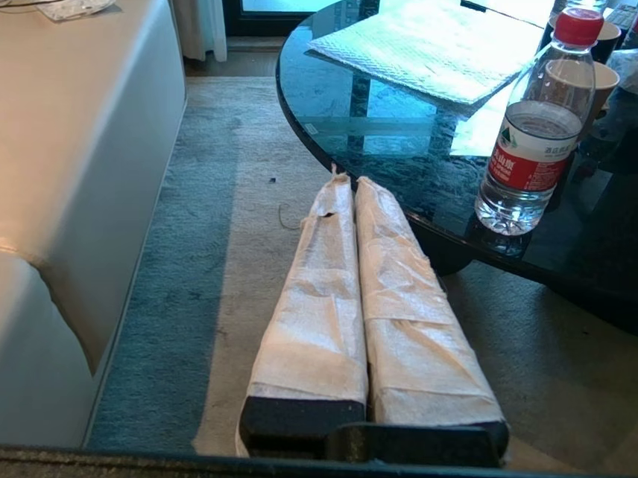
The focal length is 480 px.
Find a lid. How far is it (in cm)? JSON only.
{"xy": [578, 24], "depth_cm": 35.7}
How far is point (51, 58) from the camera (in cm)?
76.8
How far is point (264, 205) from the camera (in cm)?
119.2
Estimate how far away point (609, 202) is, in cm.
53.4
